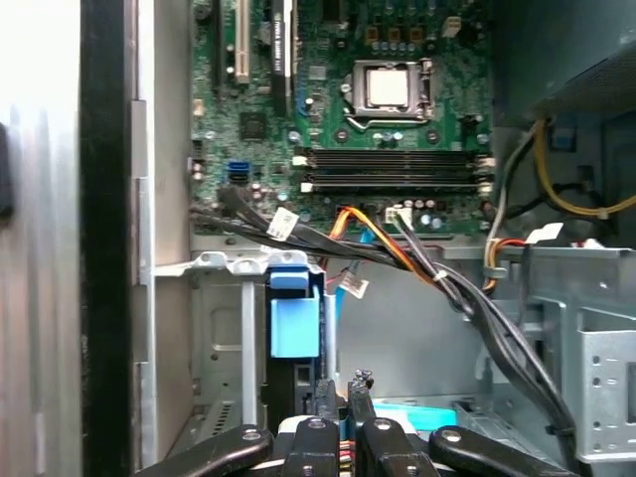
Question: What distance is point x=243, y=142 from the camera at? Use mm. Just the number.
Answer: 313

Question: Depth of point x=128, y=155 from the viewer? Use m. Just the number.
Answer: 0.156

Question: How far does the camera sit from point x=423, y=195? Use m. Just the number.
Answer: 0.319

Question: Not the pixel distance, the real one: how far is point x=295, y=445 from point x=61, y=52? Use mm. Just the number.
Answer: 366

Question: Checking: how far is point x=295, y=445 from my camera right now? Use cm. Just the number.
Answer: 10.0

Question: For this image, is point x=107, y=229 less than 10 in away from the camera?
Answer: Yes

